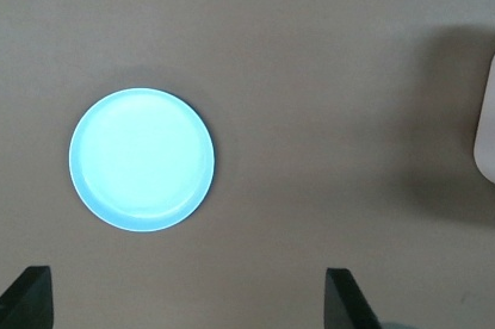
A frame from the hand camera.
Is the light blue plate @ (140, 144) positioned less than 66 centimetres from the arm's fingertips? Yes.
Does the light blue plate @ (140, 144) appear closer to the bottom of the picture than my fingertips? No.
